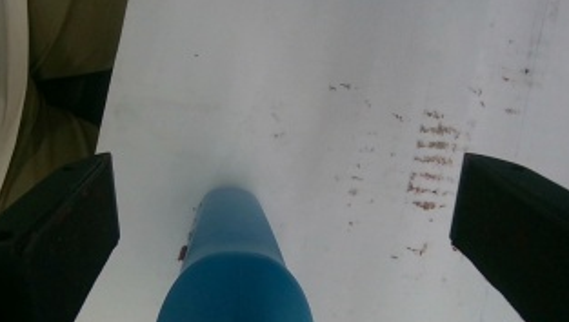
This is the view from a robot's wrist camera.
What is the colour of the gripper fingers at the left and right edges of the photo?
The gripper fingers are black.
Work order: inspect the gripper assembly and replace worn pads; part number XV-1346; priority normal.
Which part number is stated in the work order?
The part number stated in the work order is XV-1346.
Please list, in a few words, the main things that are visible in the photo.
Blue object, two gripper fingers, marked white surface
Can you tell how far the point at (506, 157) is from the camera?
Roughly 31 cm
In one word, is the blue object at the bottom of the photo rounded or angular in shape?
Rounded
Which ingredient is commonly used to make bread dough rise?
Yeast
